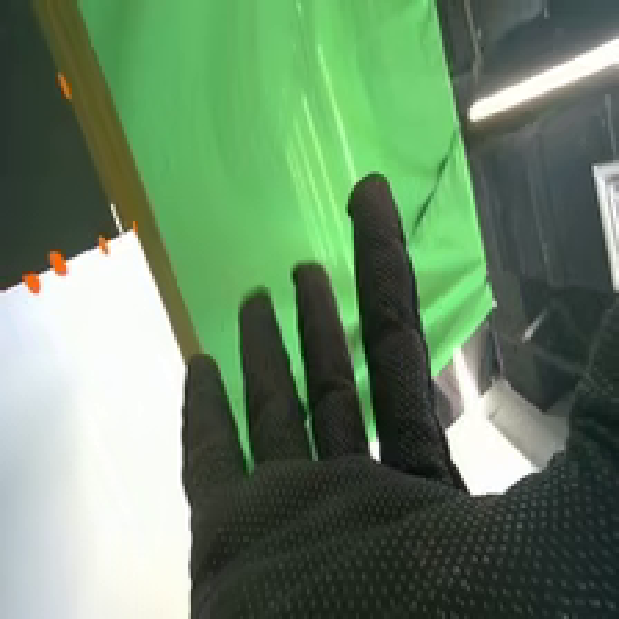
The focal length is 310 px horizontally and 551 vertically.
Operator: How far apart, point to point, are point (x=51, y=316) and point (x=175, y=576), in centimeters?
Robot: A straight line from point (x=51, y=316) to point (x=175, y=576) would be 16.6 cm long.
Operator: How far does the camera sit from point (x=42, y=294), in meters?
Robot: The camera sees point (x=42, y=294) at a depth of 0.239 m.
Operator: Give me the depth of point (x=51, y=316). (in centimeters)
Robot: The depth of point (x=51, y=316) is 24.1 cm.
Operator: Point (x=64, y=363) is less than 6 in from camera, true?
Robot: No
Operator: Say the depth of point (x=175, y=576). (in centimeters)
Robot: Point (x=175, y=576) is at a depth of 29.4 cm.
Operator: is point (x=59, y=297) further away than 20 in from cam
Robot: No
